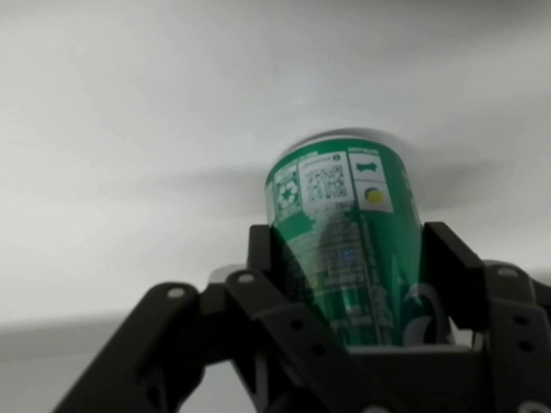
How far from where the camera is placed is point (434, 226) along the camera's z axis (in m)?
0.154

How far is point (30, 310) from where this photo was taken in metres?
0.276

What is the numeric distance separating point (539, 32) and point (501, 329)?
0.322 ft

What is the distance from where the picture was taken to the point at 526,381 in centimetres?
7.8

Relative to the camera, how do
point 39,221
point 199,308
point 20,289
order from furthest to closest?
point 20,289 > point 39,221 > point 199,308

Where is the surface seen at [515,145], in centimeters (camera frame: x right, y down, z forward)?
(9.6, -2.5, 18.1)

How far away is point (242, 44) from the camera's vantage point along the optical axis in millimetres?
133

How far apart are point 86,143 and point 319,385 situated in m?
0.126

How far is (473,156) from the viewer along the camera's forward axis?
18.5 cm

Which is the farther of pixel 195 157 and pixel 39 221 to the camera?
pixel 39 221

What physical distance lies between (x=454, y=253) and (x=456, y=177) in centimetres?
6.9

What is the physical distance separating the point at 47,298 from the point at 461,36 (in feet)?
0.829

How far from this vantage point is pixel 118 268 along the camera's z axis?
23.9cm

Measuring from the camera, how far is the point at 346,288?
0.437ft

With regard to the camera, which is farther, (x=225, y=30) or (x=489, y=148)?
(x=489, y=148)

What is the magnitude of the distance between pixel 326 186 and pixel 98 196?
99 millimetres

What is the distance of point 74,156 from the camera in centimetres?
16.7

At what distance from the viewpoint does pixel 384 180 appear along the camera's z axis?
15.4 cm

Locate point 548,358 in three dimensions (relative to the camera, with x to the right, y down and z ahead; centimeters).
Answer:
(5.0, 2.8, 8.3)

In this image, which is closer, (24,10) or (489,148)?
(24,10)

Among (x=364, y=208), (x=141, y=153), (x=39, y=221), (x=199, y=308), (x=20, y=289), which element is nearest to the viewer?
(x=199, y=308)

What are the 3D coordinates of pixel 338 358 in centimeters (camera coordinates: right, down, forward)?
(1.2, 2.8, 8.3)

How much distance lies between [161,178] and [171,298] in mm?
79
